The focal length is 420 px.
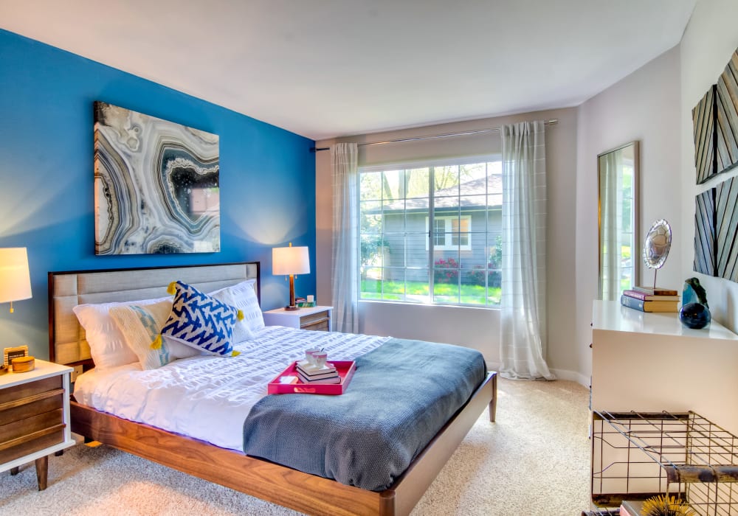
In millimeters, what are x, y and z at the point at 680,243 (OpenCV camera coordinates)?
(2012, -93, 2686)

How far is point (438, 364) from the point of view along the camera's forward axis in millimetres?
2627

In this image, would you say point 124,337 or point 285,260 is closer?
point 124,337

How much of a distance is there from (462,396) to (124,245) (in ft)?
8.57

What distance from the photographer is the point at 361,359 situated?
2766 mm

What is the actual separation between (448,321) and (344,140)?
8.18 ft

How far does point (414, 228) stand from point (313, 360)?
2771 mm

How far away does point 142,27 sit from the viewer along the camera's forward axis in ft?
8.05

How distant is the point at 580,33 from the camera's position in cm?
260

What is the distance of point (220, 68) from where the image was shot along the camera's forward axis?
3043mm

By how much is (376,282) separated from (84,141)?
317 centimetres

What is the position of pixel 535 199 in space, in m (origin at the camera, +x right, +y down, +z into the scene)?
(1.65, -0.58, 4.12)

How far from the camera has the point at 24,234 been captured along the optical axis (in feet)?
8.48

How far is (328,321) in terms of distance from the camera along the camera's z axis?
453cm

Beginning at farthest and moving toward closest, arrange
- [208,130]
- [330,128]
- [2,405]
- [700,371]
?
[330,128] > [208,130] > [2,405] > [700,371]

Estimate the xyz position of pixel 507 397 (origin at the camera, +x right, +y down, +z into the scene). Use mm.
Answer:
(1204, 1217, 3621)

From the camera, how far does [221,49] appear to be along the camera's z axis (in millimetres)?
2744

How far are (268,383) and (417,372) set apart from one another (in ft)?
2.81

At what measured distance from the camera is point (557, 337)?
4.14m

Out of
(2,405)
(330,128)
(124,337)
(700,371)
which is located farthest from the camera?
(330,128)

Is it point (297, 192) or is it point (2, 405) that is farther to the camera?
point (297, 192)

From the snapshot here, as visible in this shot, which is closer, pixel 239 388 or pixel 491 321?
pixel 239 388

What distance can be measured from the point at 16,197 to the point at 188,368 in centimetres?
149
